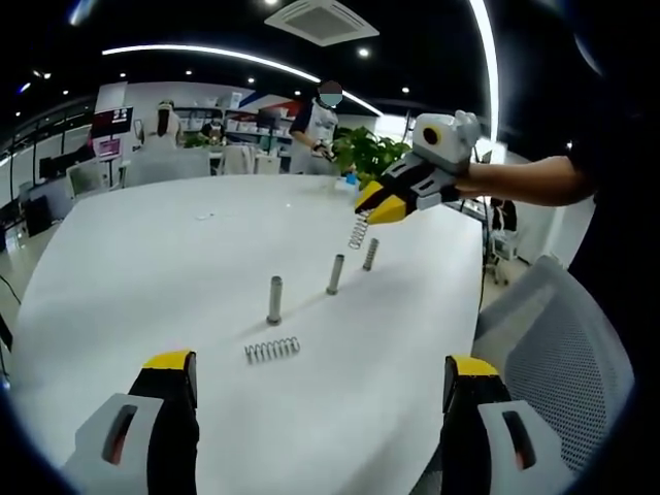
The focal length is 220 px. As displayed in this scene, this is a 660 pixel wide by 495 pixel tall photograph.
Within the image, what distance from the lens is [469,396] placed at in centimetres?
5.8

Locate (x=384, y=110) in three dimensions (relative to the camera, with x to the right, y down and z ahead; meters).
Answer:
(1.423, -3.555, 4.366)

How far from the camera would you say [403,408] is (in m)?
0.155

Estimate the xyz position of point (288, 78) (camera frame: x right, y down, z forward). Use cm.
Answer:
(-91.2, -424.7, 391.1)

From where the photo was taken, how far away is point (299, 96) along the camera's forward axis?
14.086ft

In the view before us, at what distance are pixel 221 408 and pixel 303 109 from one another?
1.722 metres

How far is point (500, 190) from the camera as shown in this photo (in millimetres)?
244

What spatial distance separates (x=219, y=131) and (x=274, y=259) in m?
4.596

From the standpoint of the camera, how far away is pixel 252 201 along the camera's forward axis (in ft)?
2.085

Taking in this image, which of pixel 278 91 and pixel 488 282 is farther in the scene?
pixel 278 91

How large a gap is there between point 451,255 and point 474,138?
1.394ft

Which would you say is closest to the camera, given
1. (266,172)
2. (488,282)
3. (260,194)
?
(260,194)

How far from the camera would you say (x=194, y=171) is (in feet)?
3.162

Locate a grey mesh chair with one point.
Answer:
(562, 341)

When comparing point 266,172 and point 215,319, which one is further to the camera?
point 266,172

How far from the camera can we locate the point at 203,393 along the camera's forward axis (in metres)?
0.134

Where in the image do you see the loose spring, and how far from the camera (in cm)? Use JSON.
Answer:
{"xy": [273, 352], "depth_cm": 19.4}

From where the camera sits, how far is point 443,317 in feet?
0.952

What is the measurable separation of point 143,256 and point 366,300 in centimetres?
37.1
